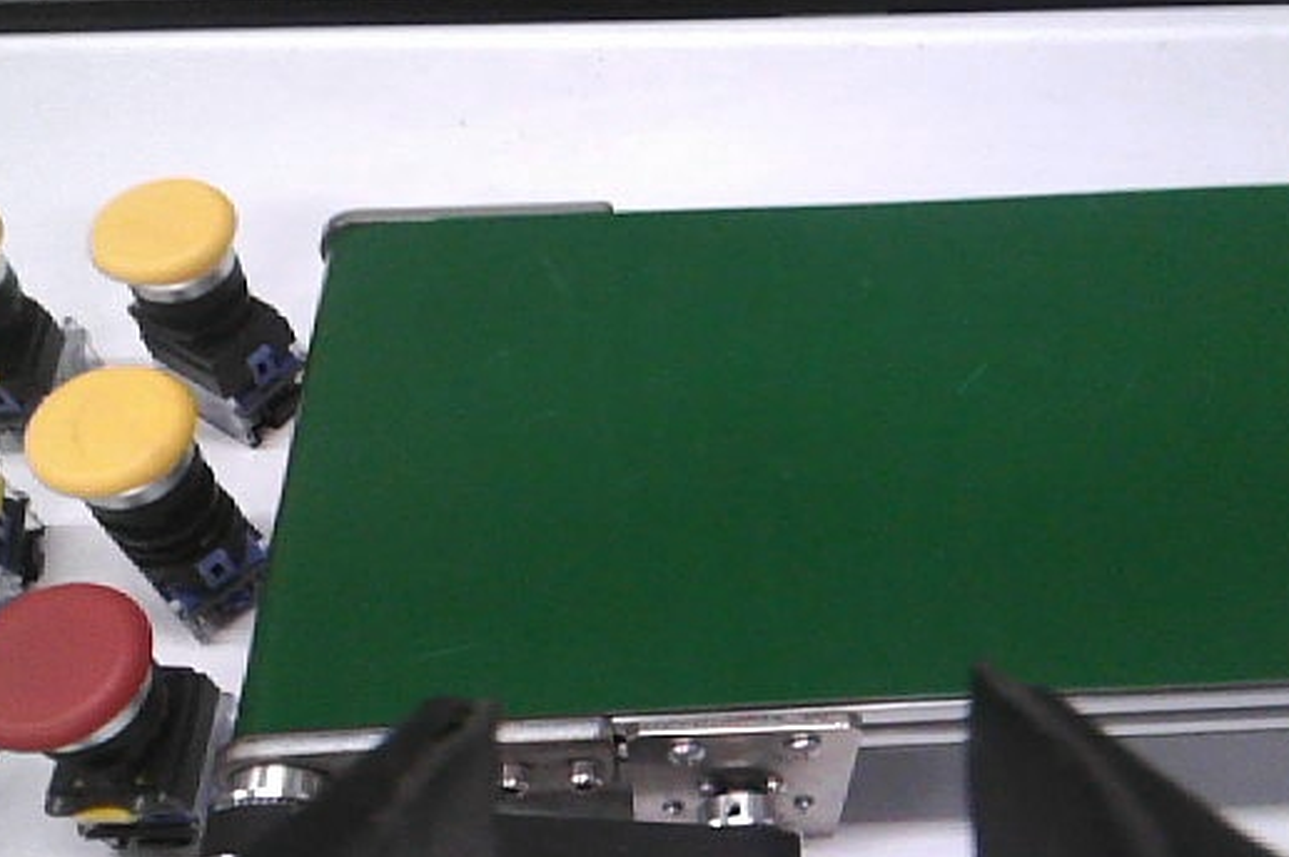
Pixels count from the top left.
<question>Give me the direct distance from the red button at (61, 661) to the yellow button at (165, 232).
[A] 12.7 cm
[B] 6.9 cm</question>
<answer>[A] 12.7 cm</answer>
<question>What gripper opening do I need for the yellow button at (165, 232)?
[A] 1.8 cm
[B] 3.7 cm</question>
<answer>[B] 3.7 cm</answer>
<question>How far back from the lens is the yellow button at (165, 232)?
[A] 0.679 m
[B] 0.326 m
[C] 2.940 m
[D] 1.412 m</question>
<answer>[B] 0.326 m</answer>
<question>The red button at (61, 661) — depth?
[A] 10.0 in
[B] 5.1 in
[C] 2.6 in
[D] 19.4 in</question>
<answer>[A] 10.0 in</answer>
